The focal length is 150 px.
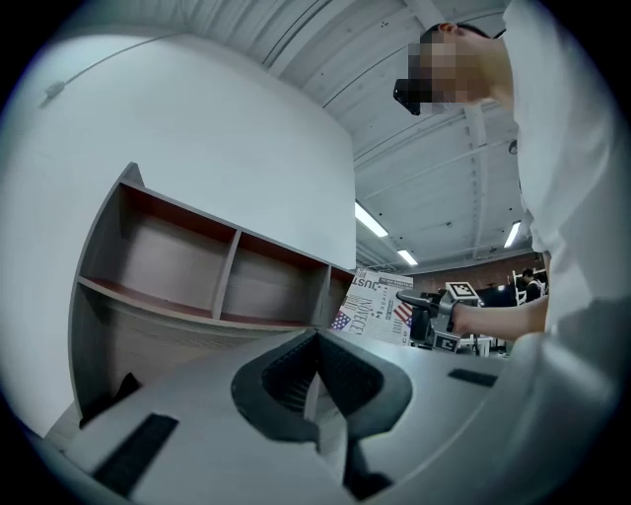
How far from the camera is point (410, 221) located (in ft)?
9.114

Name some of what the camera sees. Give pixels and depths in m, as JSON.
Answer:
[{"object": "book", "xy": [381, 306], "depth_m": 0.337}]

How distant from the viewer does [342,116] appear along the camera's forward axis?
1250mm

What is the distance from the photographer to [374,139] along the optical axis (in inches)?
56.68

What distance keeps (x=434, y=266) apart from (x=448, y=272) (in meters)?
0.533

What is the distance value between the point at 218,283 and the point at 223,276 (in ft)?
0.155

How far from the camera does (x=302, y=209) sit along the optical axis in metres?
0.666

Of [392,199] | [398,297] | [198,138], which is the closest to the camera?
[398,297]

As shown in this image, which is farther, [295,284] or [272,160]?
[272,160]

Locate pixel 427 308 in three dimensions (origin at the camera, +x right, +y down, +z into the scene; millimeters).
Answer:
(259, 125, 282)

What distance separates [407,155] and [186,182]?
2.244m

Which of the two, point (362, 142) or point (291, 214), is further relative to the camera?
point (362, 142)

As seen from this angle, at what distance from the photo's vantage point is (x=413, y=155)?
4.929 ft

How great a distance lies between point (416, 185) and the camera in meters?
1.945

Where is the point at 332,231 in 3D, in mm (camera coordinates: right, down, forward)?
(99, -120, 781)

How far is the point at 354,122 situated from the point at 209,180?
1.682 metres

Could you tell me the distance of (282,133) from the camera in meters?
0.687

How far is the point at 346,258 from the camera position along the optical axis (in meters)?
0.810
